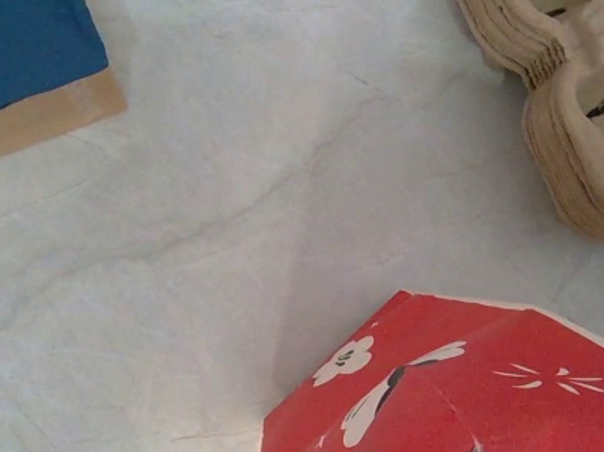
What's the camera depth reading for the surface at 512,354 (cm)? Round it. Tell me briefly.

It's about 11 cm away.

distance from camera to the surface at 136,0 (cm)? Round it. Tell me briefly.

It's about 38 cm away.

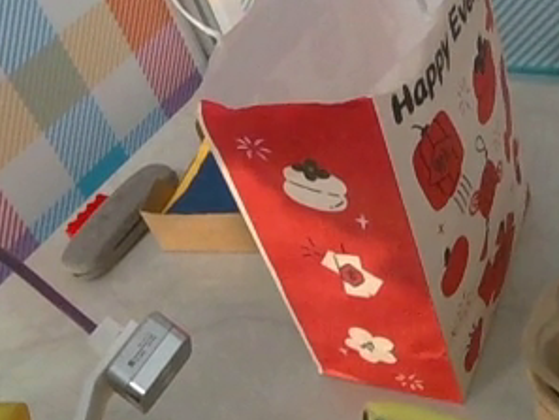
What's the camera depth reading for the surface at 166,198 (cm)? Round it. Tell me briefly.

It's about 81 cm away.

distance from camera to the surface at 522,230 (cm)? Round it. Tell me briefly.

It's about 63 cm away.

